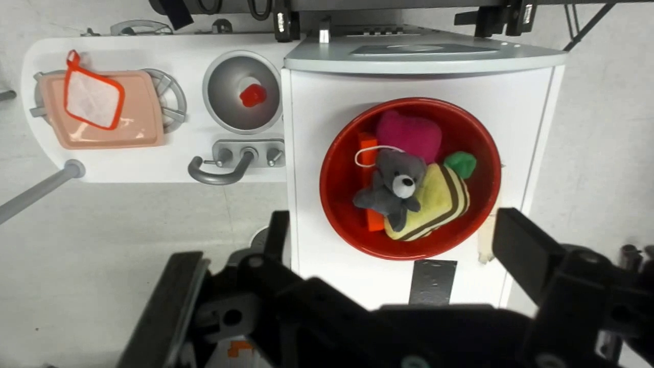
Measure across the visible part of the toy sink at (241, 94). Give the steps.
True size ≈ 15.9 cm
Edges: (239, 50), (244, 134)
Apparent size = √((244 − 239)² + (134 − 50)²) = 84 px
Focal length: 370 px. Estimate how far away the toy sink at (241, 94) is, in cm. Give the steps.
Depth = focal length × true size ÷ apparent size = 370 × 15.9 ÷ 84 = 70.0 cm
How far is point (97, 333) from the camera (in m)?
1.622
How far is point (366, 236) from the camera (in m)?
0.368
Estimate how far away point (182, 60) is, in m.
0.709
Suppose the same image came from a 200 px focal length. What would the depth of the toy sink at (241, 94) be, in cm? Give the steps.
Depth = focal length × true size ÷ apparent size = 200 × 15.9 ÷ 84 = 37.9 cm
